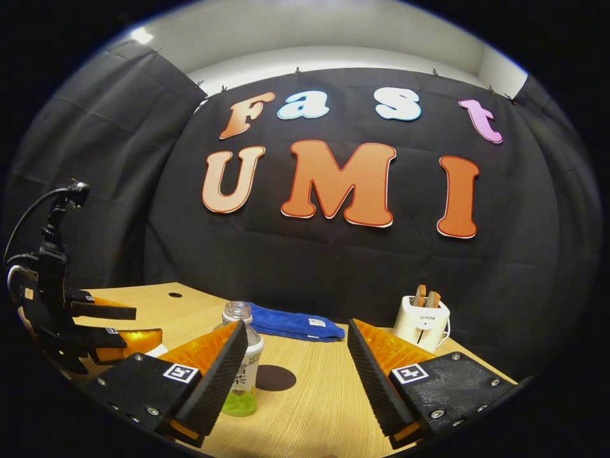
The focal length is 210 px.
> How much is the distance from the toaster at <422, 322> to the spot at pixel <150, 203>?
distance from the toaster at <422, 322> to the spot at pixel <150, 203> is roughly 1.302 m
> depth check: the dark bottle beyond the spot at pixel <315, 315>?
I don't see a dark bottle.
